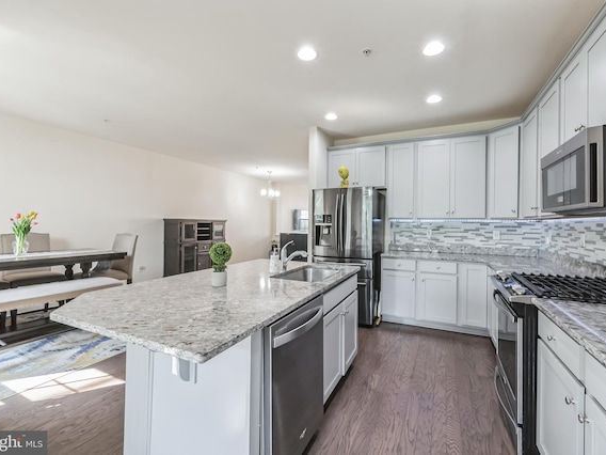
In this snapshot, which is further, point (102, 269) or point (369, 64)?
point (102, 269)

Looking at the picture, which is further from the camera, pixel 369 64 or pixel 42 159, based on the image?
pixel 42 159

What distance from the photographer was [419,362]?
258 cm

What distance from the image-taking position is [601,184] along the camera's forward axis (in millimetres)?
1291

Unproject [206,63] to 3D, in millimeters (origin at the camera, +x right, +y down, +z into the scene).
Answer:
(-833, -1429, 2467)

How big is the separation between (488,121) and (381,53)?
87.7 inches

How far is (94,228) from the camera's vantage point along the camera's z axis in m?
4.83

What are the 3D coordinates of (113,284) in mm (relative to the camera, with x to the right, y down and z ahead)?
(-2276, 688, 3475)

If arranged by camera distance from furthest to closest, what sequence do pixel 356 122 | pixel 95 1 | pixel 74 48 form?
pixel 356 122
pixel 74 48
pixel 95 1

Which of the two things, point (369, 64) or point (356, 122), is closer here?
point (369, 64)

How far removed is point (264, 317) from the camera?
1.20m

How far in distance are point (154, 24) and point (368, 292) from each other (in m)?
3.25

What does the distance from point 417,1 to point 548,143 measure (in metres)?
1.55

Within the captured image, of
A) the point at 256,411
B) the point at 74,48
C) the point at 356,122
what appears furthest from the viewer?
the point at 356,122

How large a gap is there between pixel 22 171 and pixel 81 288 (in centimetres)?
224

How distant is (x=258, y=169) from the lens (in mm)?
7190

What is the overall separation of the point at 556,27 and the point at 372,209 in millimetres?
2179

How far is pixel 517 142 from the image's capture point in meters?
2.92

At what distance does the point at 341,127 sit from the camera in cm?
393

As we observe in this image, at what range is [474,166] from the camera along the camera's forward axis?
10.9ft

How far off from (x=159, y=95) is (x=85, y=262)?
7.62 feet

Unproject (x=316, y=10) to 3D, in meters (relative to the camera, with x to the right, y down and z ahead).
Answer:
(0.09, -1.39, 1.78)

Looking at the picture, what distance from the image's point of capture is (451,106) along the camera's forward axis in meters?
3.10
